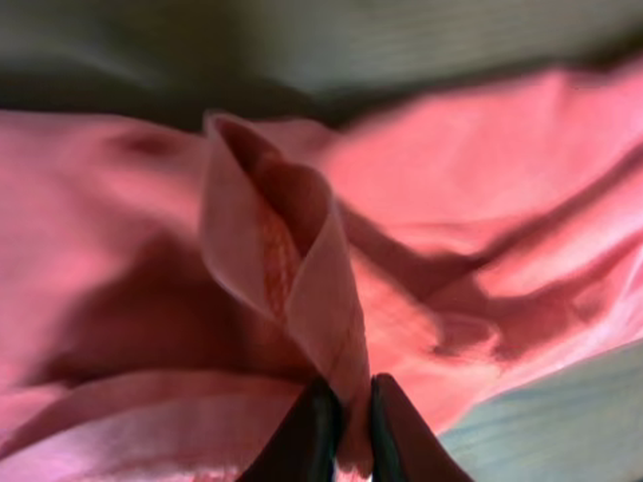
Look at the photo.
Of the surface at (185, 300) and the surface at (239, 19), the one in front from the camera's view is the surface at (239, 19).
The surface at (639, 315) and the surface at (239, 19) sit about 23.8 cm from each other.
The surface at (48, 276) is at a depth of 14.8 cm.
